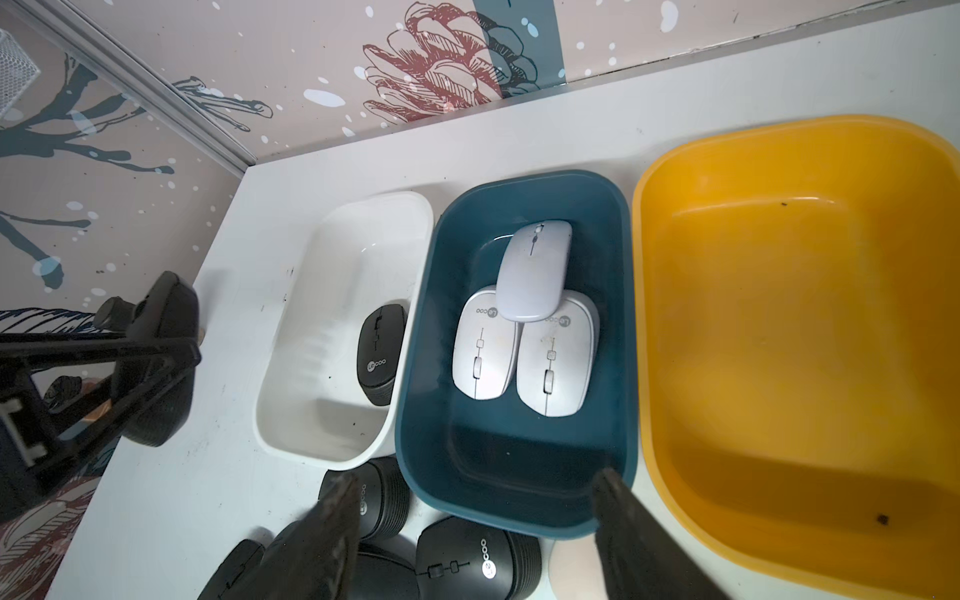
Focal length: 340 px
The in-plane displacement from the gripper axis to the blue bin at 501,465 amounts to 2 centimeters to the right and 15 centimeters down.
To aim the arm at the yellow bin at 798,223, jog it 24 centimeters to the right and 2 centimeters up.
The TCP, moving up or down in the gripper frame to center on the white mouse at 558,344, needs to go 6 centimeters down.
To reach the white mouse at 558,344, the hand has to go right.
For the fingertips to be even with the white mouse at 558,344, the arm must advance 16 centimeters.
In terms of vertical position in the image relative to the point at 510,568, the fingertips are further up.
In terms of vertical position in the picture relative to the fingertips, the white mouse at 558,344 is further up.
